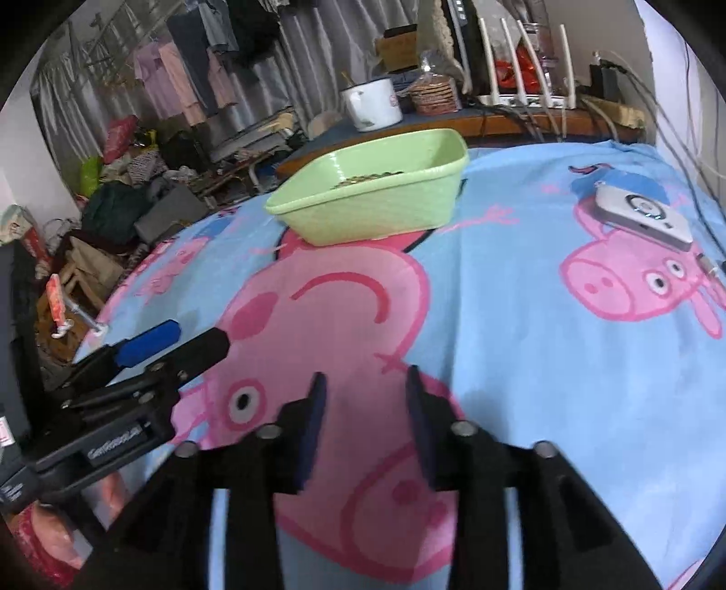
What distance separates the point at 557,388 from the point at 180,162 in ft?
8.595

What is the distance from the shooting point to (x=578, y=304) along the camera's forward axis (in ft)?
0.386

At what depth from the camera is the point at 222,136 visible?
161.0 centimetres

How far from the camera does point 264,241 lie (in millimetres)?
296

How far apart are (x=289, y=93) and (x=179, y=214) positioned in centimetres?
104.0

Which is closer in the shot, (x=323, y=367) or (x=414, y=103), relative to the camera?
(x=323, y=367)

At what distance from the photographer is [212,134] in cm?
159.7

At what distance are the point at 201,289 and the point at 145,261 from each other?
1.442ft

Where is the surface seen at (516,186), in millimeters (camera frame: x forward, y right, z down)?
(219, 145, -118)

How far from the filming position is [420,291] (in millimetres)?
163

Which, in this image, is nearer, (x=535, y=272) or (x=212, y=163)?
(x=535, y=272)

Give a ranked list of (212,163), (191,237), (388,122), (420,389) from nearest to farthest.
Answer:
(420,389) → (388,122) → (191,237) → (212,163)

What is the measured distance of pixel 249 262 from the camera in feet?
0.894

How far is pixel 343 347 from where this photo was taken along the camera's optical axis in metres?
0.153

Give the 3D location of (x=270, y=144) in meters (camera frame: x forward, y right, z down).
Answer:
(1.668, -0.678, -1.199)

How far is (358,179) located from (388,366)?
0.776 feet

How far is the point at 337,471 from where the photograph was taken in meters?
0.106

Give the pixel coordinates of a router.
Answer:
[558,101]
